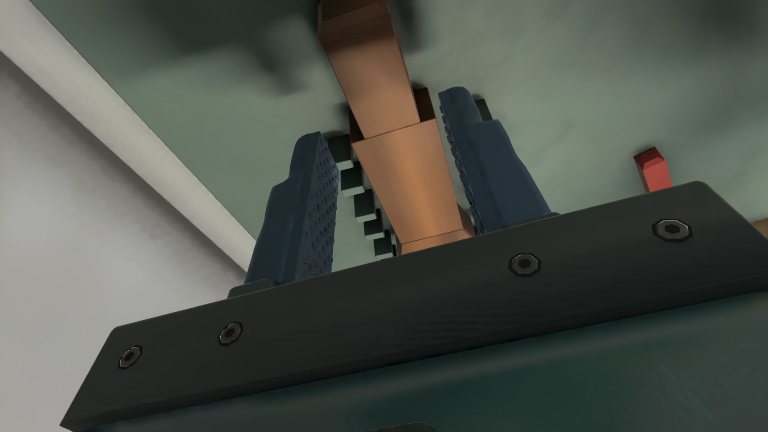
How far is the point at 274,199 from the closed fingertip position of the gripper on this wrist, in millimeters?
52

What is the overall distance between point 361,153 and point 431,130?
3.4 cm

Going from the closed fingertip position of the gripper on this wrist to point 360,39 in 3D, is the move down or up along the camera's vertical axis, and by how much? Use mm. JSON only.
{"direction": "up", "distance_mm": 31}

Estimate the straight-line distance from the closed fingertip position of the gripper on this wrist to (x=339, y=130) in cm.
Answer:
5.7

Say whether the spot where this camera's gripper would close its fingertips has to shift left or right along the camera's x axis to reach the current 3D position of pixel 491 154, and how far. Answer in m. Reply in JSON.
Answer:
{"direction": "right", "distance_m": 0.028}

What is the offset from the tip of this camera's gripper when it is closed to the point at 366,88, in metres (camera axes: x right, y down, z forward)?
(-0.007, -0.019, 0.005)

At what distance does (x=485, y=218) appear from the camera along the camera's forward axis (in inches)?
3.43

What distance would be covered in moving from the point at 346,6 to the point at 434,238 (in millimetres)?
146

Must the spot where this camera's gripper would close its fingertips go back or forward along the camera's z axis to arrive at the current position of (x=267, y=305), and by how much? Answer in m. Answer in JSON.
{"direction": "back", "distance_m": 0.080}

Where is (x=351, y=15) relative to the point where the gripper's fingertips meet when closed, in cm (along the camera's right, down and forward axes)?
(-1.2, -3.7, -1.6)

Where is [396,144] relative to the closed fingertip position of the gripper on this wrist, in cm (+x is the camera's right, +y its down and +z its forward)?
(0.5, -0.2, 3.0)

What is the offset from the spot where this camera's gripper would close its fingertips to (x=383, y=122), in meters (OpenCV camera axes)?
(-0.001, -0.009, 0.019)

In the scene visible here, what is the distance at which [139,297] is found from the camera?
0.22 meters

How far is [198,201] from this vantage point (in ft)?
0.80

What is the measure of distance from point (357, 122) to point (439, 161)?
4.7 cm

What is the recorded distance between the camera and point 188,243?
10.62 inches

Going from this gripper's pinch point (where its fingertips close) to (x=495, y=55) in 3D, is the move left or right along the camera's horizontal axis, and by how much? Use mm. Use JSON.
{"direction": "right", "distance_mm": 50}

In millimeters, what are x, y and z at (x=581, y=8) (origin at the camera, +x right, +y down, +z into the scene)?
(82, -86, 162)

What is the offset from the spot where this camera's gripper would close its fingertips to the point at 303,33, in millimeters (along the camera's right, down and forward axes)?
(-33, -43, 10)

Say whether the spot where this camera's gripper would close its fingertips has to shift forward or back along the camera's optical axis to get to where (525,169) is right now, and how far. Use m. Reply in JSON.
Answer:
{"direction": "back", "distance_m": 0.055}
